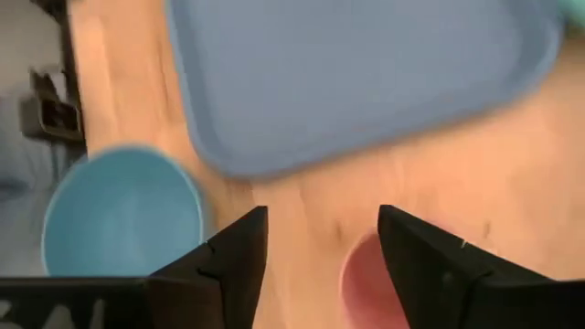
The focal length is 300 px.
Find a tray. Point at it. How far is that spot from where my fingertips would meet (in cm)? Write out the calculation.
Where the fingertips would meet: at (322, 216), depth ≈ 10.9 cm
Tray: at (317, 77), depth ≈ 29.5 cm
Ahead = object depth − fingertip depth = 29.5 − 10.9 = 18.6 cm
Right of the fingertips ≈ 1.3 cm
Down from the fingertips ≈ -10.7 cm
Total distance = √(ahead² + right² + down²) = √(18.6² + 1.3² + (-10.7)²) = 21.5 cm
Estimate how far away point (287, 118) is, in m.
0.29
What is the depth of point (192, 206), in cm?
29.9
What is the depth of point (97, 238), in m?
0.28
